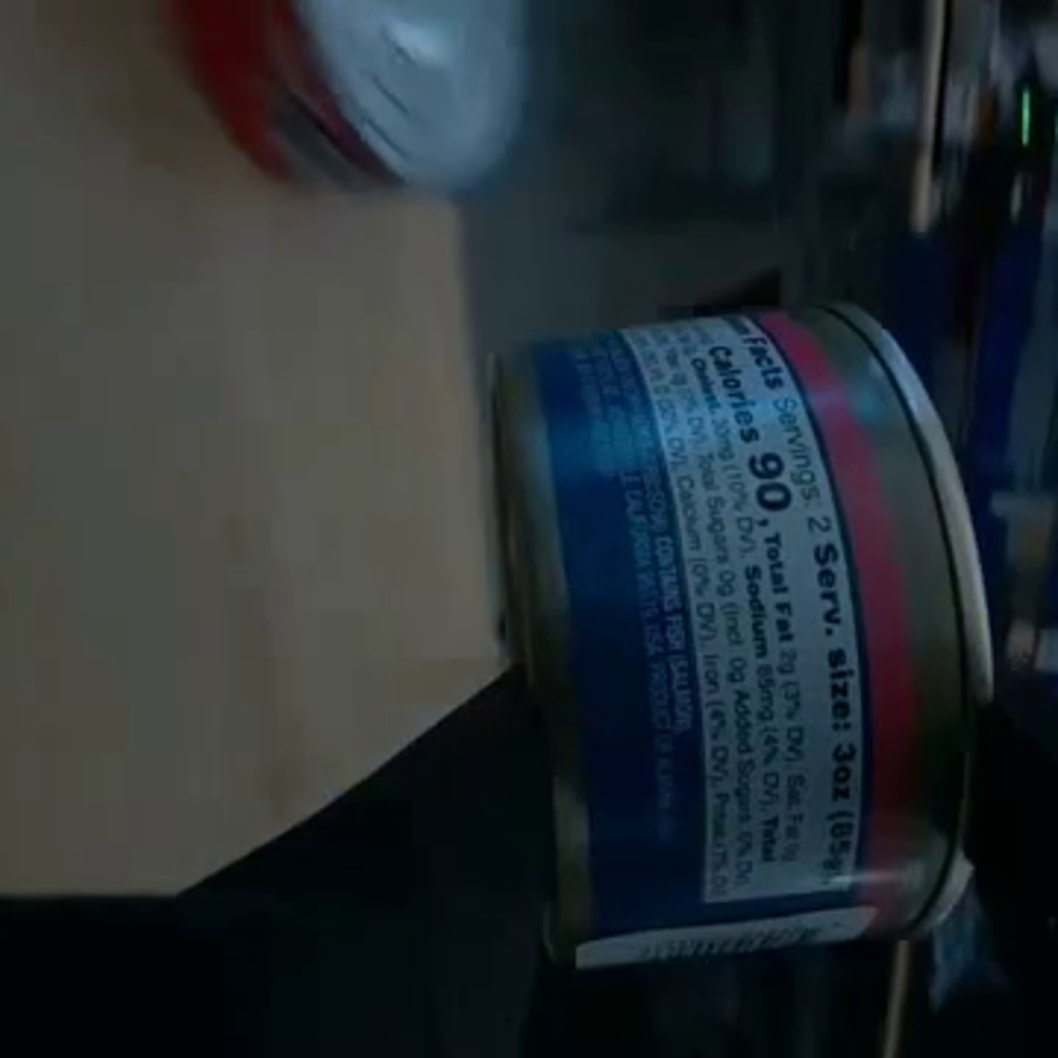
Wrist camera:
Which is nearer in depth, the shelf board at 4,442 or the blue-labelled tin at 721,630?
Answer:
blue-labelled tin
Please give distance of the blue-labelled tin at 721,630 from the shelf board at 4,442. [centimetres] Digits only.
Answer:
14.0
